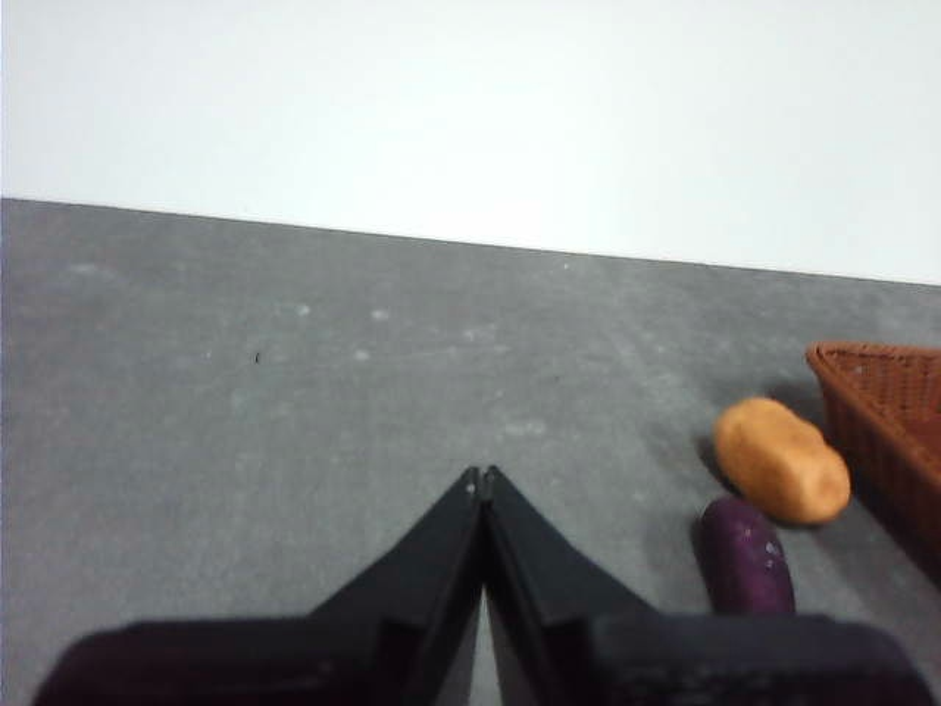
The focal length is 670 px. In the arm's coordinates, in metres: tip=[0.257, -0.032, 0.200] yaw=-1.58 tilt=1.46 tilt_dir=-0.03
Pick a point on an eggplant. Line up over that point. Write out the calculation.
Eggplant: at (743, 562)
Going straight down, the gripper lands: below the image
Offset right in the image: about 0.163 m
Offset up in the image: about 0.153 m
Image right, in the arm's axes = (cos(yaw), sin(yaw)) = (cos(-1.58), sin(-1.58)) = (-0.009, -1.000)
Image up, in the arm's axes = (-sin(yaw), cos(yaw)) = (1.000, -0.009)
Move = offset right * image right + offset up * image up = 0.163 * (-0.009, -1.000) + 0.153 * (1.000, -0.009) = (0.152, -0.164) m
New position = tip + move = (0.257, -0.032) + (0.152, -0.164) = (0.409, -0.196) m
Distance to move = sqrt(0.152^2 + (-0.164)^2) = 0.224 m
Already lined up (within 0.02 m)? 0.224 >= 0.02, so no
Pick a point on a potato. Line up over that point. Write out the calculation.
Potato: at (775, 456)
Going straight down, the gripper lands: below the image
Offset right in the image: about 0.209 m
Offset up in the image: about 0.234 m
Image right, in the arm's axes = (cos(yaw), sin(yaw)) = (cos(-1.58), sin(-1.58)) = (-0.009, -1.000)
Image up, in the arm's axes = (-sin(yaw), cos(yaw)) = (1.000, -0.009)
Move = offset right * image right + offset up * image up = 0.209 * (-0.009, -1.000) + 0.234 * (1.000, -0.009) = (0.232, -0.211) m
New position = tip + move = (0.257, -0.032) + (0.232, -0.211) = (0.489, -0.243) m
Distance to move = sqrt(0.232^2 + (-0.211)^2) = 0.314 m
Already lined up (within 0.02 m)? 0.314 >= 0.02, so no
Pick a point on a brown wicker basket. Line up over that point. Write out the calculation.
Brown wicker basket: at (863, 411)
Going straight down, the gripper lands: below the image
Offset right in the image: about 0.288 m
Offset up in the image: about 0.286 m
Image right, in the arm's axes = (cos(yaw), sin(yaw)) = (cos(-1.58), sin(-1.58)) = (-0.009, -1.000)
Image up, in the arm's axes = (-sin(yaw), cos(yaw)) = (1.000, -0.009)
Move = offset right * image right + offset up * image up = 0.288 * (-0.009, -1.000) + 0.286 * (1.000, -0.009) = (0.283, -0.291) m
New position = tip + move = (0.257, -0.032) + (0.283, -0.291) = (0.540, -0.323) m
Distance to move = sqrt(0.283^2 + (-0.291)^2) = 0.406 m
Already lined up (within 0.02 m)? 0.406 >= 0.02, so no
